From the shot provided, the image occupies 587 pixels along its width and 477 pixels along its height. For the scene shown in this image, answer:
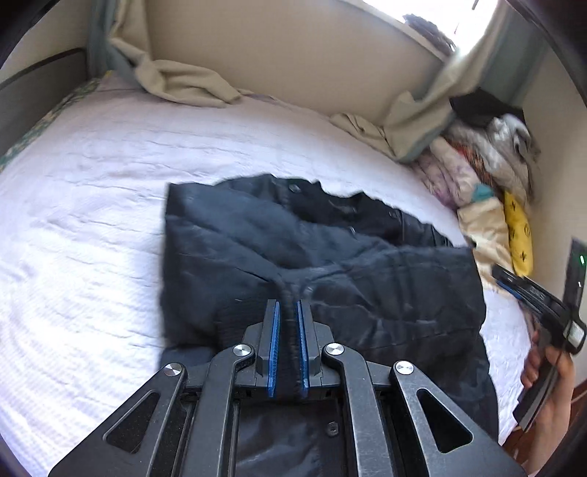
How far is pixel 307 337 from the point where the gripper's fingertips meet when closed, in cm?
4.9

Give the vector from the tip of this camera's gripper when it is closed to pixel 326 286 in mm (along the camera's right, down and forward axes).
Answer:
(38, -1, 75)

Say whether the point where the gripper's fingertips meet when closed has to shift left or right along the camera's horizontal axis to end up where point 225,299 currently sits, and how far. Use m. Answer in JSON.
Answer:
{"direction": "left", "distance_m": 0.050}

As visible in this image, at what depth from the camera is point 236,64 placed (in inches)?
23.03

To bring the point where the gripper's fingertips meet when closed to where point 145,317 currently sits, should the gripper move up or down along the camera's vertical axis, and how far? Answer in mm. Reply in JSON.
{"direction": "down", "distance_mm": 33}

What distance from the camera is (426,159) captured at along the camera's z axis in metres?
0.680

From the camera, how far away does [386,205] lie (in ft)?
1.295

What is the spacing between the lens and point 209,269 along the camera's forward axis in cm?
19.0

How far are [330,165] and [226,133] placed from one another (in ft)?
0.821

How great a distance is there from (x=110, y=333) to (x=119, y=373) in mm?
42

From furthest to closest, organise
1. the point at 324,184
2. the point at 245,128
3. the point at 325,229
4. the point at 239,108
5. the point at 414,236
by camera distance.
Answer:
the point at 239,108 > the point at 245,128 > the point at 324,184 > the point at 414,236 > the point at 325,229

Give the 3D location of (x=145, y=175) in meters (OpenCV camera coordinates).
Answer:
(-0.231, -0.122, 0.307)

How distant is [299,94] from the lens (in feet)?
2.300

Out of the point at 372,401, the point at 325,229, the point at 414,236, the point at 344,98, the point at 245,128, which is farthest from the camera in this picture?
the point at 344,98

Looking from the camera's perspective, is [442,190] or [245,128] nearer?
[245,128]

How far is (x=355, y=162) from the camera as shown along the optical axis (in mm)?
561

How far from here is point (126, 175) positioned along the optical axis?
0.963 feet

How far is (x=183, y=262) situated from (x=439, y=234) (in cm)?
44.5

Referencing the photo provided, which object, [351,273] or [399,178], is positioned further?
[399,178]

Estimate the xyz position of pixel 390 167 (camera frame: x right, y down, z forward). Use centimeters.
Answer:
(33.7, -26.6, 64.3)

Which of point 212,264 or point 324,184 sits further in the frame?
point 324,184

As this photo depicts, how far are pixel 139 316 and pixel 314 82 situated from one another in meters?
0.869

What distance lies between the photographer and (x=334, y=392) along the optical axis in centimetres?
6.3

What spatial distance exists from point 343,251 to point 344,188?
0.226 m

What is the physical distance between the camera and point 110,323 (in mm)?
168

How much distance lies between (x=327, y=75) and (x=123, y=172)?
744 millimetres

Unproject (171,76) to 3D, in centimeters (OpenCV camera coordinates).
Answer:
(-36.3, -54.9, 49.1)
